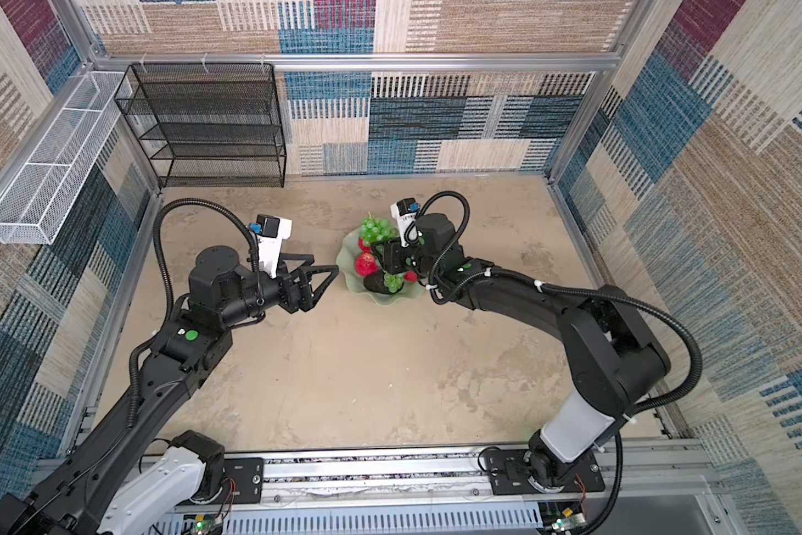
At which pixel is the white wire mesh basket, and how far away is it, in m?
(32, 209), 0.715 m
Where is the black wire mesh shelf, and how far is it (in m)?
(192, 124), 1.125 m
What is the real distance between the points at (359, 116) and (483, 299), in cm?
64.5
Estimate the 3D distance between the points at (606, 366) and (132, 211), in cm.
112.4
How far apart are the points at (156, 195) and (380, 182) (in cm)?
67.8
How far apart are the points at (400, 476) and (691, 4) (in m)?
1.026
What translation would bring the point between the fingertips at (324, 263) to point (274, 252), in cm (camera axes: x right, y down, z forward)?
-7.2, -2.5, -8.0
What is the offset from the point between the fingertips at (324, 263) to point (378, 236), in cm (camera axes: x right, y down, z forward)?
10.9, -3.8, 18.3
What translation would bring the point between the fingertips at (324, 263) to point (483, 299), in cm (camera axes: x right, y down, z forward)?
25.0, 5.0, -6.1
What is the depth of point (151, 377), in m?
0.497
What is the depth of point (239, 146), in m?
1.192
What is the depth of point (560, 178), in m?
1.249
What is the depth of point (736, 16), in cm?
68.5
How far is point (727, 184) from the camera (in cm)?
70.9
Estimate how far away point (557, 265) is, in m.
1.041
